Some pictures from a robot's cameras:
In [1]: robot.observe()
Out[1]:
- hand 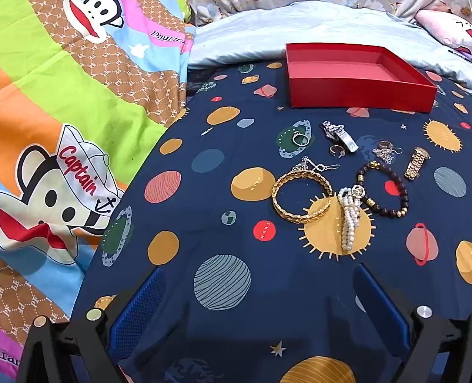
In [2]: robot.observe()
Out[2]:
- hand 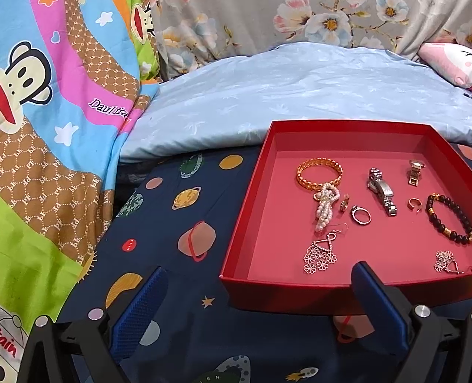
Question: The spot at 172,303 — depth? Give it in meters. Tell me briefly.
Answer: 0.173 m from the camera.

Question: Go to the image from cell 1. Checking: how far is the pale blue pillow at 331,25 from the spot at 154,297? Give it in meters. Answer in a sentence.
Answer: It's about 0.929 m.

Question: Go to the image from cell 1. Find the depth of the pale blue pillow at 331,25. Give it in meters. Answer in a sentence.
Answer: The pale blue pillow at 331,25 sits about 0.619 m away.

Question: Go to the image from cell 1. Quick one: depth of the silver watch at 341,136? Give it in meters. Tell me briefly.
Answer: Around 0.233 m.

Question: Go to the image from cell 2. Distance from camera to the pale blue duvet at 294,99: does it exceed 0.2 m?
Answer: yep

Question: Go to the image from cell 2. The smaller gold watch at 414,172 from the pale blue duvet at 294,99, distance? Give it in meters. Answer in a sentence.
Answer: My estimate is 0.264 m.

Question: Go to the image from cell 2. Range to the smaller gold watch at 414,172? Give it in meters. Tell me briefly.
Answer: Approximately 0.215 m.

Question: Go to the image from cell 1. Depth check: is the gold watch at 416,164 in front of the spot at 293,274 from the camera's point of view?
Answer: nope

